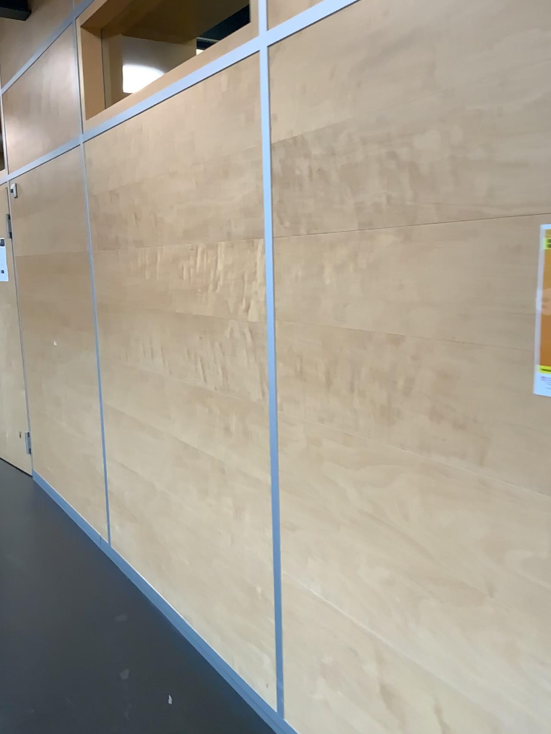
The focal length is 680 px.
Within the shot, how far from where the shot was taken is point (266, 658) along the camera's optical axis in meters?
2.21

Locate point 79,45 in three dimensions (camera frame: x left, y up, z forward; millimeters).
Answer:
(881, 1444, 3090)

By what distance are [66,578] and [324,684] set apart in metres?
1.76

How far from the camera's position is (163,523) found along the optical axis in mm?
2895

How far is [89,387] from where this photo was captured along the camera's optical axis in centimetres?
362

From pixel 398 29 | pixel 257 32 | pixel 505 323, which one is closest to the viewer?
pixel 505 323

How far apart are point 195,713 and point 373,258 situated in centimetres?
163

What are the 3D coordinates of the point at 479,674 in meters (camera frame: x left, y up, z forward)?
(-0.42, -0.63, 1.41)

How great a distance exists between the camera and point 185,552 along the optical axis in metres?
2.71

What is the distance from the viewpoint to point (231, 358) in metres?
2.21

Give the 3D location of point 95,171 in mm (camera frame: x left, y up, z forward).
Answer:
(846, 919, 3227)

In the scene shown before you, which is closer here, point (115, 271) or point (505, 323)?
point (505, 323)

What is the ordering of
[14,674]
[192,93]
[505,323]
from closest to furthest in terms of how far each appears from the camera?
[505,323]
[192,93]
[14,674]

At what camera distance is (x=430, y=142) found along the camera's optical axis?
139 centimetres

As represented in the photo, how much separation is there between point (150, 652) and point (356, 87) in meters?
2.13

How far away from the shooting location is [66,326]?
3858 mm

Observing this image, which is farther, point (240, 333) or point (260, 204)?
point (240, 333)

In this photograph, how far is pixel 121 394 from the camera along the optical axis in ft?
10.5

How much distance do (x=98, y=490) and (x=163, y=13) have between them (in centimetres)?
233

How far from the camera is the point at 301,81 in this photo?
1.74m

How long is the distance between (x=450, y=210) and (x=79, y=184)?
8.51 feet

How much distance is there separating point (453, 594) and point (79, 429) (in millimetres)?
2827

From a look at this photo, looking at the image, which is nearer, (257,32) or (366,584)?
(366,584)
